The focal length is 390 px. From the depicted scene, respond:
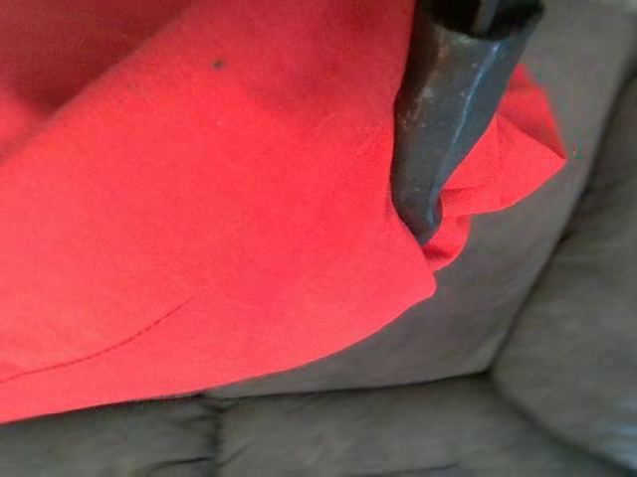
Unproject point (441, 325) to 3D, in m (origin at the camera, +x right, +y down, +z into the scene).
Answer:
(0.175, 0.117, 0.564)

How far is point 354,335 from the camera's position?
8.7 cm

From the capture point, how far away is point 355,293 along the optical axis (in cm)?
7.7

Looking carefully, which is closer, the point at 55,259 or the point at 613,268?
the point at 55,259

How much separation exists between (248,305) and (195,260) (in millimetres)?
14

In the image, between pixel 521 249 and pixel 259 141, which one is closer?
pixel 259 141

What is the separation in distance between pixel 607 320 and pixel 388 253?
49.7 cm

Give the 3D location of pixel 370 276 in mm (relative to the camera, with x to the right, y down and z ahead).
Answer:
(10, 6, 76)

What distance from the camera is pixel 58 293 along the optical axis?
68mm

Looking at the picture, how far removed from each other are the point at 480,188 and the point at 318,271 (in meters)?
0.053

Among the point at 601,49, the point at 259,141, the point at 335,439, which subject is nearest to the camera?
the point at 259,141

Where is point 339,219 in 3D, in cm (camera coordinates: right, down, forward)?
(0.3, -0.4, 6.7)

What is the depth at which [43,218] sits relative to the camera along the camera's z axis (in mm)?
63

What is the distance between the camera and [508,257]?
493 mm

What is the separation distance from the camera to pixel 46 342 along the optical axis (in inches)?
2.91

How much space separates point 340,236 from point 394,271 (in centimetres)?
1.6

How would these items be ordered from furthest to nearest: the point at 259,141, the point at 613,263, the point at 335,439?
the point at 335,439 > the point at 613,263 > the point at 259,141

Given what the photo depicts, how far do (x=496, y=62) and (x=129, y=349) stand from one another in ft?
0.257

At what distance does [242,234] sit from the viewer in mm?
65

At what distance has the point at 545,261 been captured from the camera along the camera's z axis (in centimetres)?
47.4

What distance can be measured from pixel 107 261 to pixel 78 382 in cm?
3.6

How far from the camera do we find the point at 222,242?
6.4 cm
